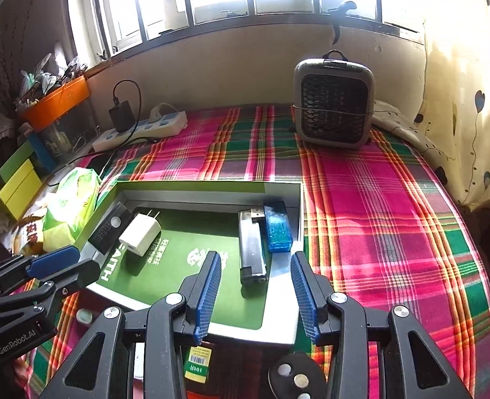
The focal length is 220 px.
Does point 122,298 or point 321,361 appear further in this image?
point 122,298

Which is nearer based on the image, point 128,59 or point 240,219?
point 240,219

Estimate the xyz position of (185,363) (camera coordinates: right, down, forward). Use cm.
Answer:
(-4.0, 10.7, 10.8)

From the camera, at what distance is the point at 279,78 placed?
0.422 meters

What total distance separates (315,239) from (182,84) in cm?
47.7

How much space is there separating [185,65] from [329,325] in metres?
0.548

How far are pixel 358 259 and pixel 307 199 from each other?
0.294 feet

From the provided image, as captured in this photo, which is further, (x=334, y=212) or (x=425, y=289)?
(x=334, y=212)

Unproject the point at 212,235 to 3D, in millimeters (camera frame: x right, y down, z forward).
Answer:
(-34, 37, 216)

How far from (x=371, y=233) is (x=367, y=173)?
10.5 cm

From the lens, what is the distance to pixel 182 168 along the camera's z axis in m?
0.316

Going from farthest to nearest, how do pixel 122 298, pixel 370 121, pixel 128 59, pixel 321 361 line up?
pixel 128 59 → pixel 370 121 → pixel 122 298 → pixel 321 361

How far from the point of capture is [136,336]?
0.063 meters

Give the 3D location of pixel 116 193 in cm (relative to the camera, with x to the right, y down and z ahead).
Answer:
(-17.7, -0.9, 25.7)

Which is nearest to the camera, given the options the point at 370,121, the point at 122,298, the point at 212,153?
the point at 122,298

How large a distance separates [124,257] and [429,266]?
325 mm

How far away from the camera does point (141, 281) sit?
185mm

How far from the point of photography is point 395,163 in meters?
0.267

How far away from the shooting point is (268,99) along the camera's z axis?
0.463m

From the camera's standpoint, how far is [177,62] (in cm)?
42.5

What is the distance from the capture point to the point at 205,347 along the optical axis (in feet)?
0.372

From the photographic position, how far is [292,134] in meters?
0.357

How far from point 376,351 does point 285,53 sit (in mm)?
506
